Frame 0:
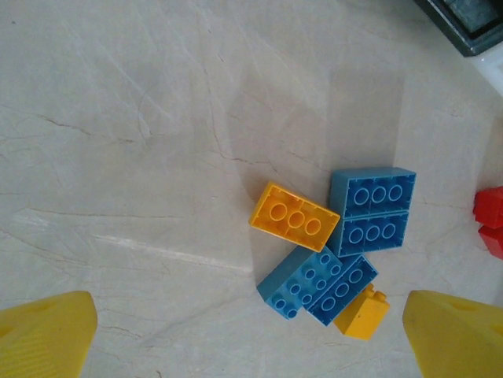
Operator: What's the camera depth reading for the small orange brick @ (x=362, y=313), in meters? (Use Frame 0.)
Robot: 0.256 m
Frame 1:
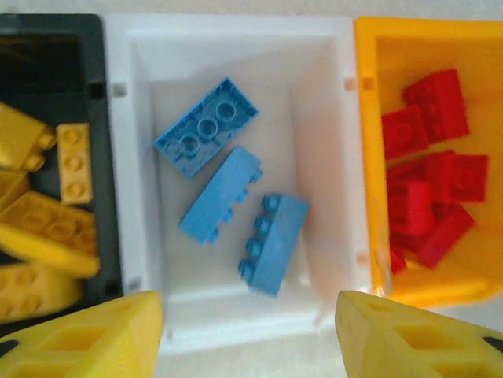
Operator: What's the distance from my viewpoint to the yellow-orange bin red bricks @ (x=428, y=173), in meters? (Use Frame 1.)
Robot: 0.205 m
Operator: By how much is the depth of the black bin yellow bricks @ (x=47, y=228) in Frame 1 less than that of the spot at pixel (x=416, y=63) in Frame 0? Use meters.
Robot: 0.054 m
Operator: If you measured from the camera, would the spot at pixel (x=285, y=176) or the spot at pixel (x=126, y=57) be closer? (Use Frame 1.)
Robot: the spot at pixel (x=126, y=57)
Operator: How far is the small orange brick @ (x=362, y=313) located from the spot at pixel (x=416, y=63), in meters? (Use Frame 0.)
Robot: 0.203 m
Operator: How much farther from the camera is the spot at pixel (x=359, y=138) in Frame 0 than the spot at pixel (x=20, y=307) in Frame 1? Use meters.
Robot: 0.057 m
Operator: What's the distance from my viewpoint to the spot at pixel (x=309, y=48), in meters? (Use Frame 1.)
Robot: 0.167 m
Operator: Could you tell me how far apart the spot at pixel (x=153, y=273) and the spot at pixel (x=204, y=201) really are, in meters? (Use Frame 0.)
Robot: 0.063 m
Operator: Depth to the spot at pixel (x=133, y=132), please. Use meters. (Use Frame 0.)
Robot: 0.184 m
